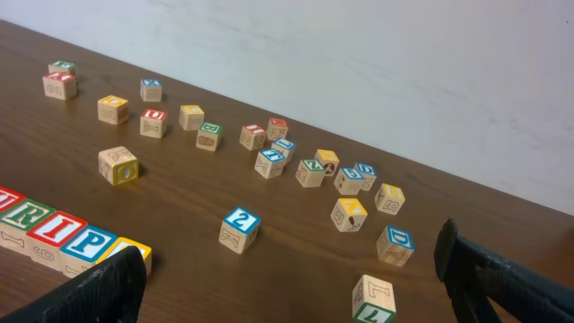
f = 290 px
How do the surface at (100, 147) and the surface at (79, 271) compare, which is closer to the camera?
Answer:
the surface at (79, 271)
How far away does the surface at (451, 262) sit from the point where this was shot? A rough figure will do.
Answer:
approx. 83 mm
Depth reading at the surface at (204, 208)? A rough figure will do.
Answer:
approx. 338 mm
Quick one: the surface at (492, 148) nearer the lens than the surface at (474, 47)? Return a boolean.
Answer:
false
